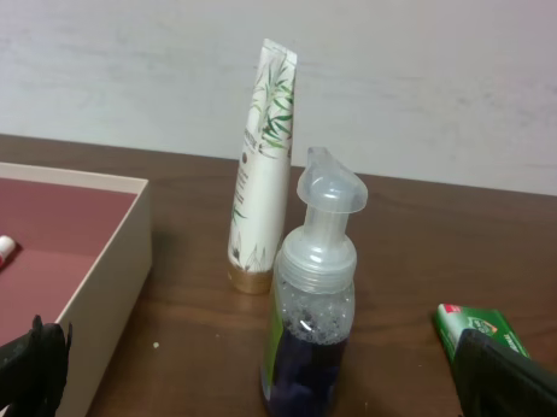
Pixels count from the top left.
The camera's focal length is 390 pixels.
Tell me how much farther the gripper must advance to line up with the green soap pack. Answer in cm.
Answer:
18.5
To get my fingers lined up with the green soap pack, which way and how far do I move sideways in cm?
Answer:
right 16.1
